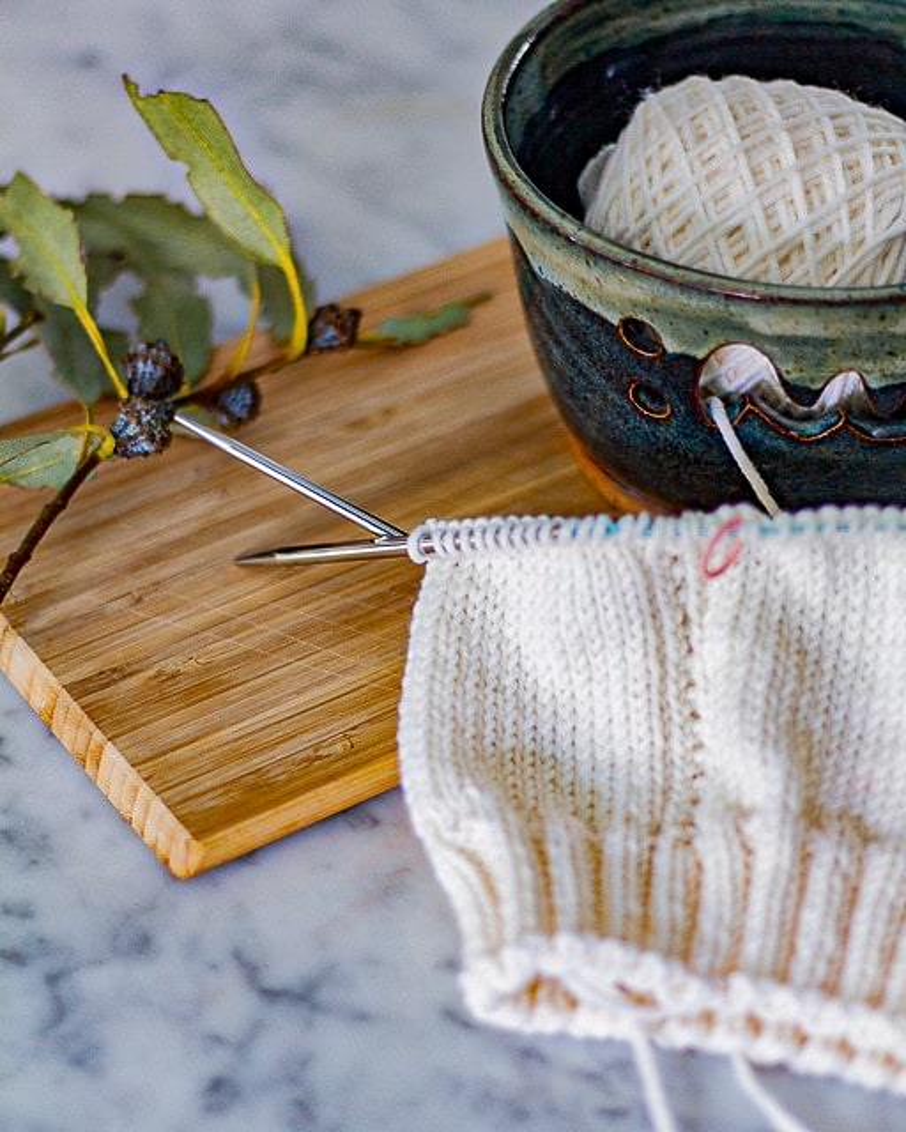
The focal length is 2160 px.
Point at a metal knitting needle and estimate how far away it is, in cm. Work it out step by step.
Position in the image: (296, 483)
Edge pixels: (176, 414), (404, 543)
Apparent size = √((404 − 176)² + (543 − 414)²) = 262 px
True size ≈ 6.5 cm
Distance from the camera = focal length × true size / apparent size = 2160 × 6.5 / 262 = 53.6 cm
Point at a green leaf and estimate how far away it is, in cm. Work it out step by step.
Position in the image: (223, 186)
Edge pixels: (124, 76), (305, 335)
Apparent size = √((305 − 124)² + (335 − 76)²) = 316 px
True size ≈ 8.0 cm
Distance from the camera = focal length × true size / apparent size = 2160 × 8.0 / 316 = 54.7 cm
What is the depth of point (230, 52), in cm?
65.7
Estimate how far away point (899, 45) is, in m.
0.555
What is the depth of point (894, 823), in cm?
45.7
